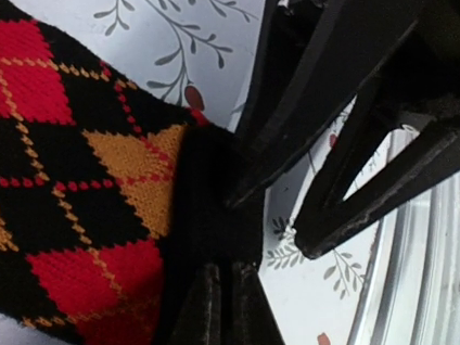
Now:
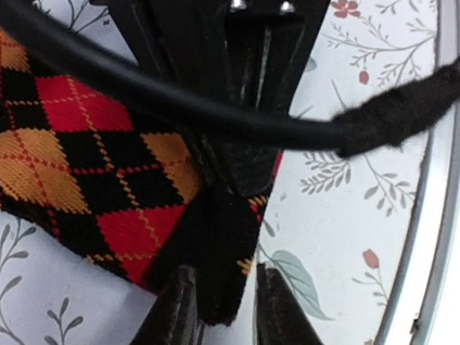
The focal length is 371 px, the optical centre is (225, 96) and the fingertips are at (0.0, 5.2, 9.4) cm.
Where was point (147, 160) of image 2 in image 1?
[95, 172]
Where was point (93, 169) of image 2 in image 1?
[17, 180]
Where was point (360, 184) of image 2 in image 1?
[322, 263]
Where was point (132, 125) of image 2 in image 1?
[73, 116]
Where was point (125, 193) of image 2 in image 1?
[69, 223]
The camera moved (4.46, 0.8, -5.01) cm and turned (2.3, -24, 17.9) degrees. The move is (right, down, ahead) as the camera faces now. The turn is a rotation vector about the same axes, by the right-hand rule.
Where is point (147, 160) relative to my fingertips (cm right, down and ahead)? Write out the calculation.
Same point in image 1: (95, 172)
Lens distortion: small
With the camera's turn undone = (95, 172) rotated by (-2.3, 24, -17.9) degrees = (283, 196)
Disparity in x = 283 − 147 = 136 px
Pixels from centre = 283 − 225 = 58 px
Depth = (focal length × move right − pixels from centre × move ahead) ÷ disparity = (371 × 4.46 − 58 × (-5.01)) ÷ 136 = (1654.66 − (-290.58)) ÷ 136 = 1945.24 ÷ 136 = 14.3 cm
Right of the camera = (x − centre x) × depth ÷ focal length = (147 − 225) × 14.3 ÷ 371 = -3.0 cm
Down from the camera = (y − centre y) × depth ÷ focal length = (160 − 96) × 14.3 ÷ 371 = 2.5 cm
From the fingertips = (right, down, depth) − fingertips = (-3.0, 2.5, 14.3) − (0.0, 5.2, 9.4) = (-3.0, -2.7, 4.9) cm
If I closed now, would that point be between the fingertips? no
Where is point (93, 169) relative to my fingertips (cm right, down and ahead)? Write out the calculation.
Same point in image 1: (17, 180)
Lens distortion: large, but it mostly cancels out here
With the camera's turn undone = (17, 180) rotated by (-2.3, 24, -17.9) degrees = (220, 217)
Disparity in x = 220 − 93 = 127 px
Pixels from centre = 220 − 225 = -5 px
Depth = (focal length × move right − pixels from centre × move ahead) ÷ disparity = (371 × 4.46 − (-5) × (-5.01)) ÷ 127 = (1654.66 − 25.05) ÷ 127 = 1629.61 ÷ 127 = 12.8 cm
Right of the camera ≈ -4.8 cm
Down from the camera ≈ 2.7 cm
From the fingertips = (right, down, depth) − fingertips = (-4.8, 2.7, 12.8) − (0.0, 5.2, 9.4) = (-4.8, -2.5, 3.4) cm
If I closed now, would that point be between the fingertips? no
